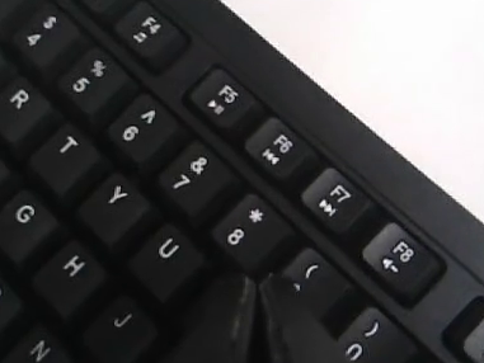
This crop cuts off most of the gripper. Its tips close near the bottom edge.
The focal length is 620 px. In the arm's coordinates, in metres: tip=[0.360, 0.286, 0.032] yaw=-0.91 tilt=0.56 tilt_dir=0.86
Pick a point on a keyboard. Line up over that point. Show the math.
Keyboard: at (20, 154)
Spot straight below the gripper: (265, 344)
Offset right in the picture ≈ -0.064 m
Offset up in the picture ≈ 0.046 m
Picture right, in the arm's axes = (cos(yaw), sin(yaw)) = (cos(-0.91), sin(-0.91)) = (0.614, -0.790)
Picture up, in the arm's axes = (-sin(yaw), cos(yaw)) = (0.790, 0.614)
Move = offset right · picture right + offset up · picture up = -0.064 · (0.614, -0.790) + 0.046 · (0.790, 0.614) = (-0.003, 0.079) m
Goal = tip + move = (0.360, 0.286) + (-0.003, 0.079) = (0.357, 0.365) m
Length of the move = √((-0.003)² + 0.079²) = 0.079 m
Already lined up (within 0.02 m)? 0.079 ≥ 0.02, so no
